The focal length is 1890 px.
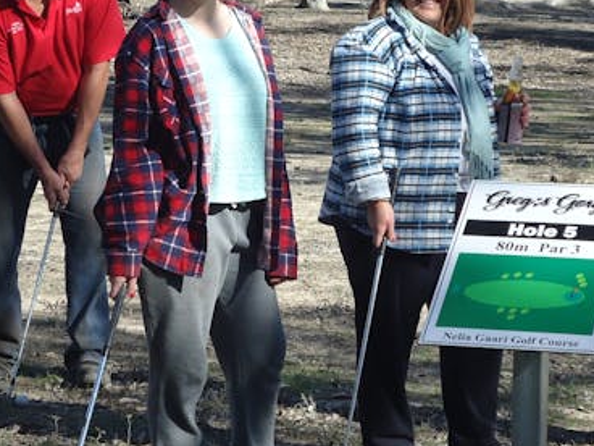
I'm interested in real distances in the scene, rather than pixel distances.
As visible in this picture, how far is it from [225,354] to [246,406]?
0.16 meters

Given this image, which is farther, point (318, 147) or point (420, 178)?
point (318, 147)

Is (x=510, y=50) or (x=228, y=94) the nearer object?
(x=228, y=94)

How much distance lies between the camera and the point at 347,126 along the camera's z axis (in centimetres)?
590

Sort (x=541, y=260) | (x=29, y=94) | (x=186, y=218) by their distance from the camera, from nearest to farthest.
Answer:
(x=541, y=260)
(x=186, y=218)
(x=29, y=94)

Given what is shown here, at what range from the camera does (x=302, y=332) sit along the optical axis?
28.8ft

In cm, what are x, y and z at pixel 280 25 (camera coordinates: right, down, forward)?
(-24, -275, 2634)

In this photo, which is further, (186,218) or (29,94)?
(29,94)

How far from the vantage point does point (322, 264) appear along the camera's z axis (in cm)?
1046

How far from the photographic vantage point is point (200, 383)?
17.4ft

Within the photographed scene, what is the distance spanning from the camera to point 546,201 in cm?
408

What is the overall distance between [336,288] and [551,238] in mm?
5782

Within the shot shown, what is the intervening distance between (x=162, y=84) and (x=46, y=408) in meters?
2.34

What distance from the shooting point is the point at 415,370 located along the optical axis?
8058 mm

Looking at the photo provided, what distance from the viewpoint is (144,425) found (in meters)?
6.95

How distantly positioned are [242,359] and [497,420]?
77.1 inches

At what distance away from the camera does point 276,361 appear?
5465 mm

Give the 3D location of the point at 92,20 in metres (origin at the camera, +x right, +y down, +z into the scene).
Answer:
(-0.78, -0.77, 7.21)

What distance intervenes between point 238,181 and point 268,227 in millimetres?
161

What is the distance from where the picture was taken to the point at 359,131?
587 cm

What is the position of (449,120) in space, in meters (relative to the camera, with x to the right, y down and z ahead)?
(0.48, -0.32, 5.97)

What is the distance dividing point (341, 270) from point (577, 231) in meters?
6.25

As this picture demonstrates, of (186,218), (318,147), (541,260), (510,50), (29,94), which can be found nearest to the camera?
(541,260)
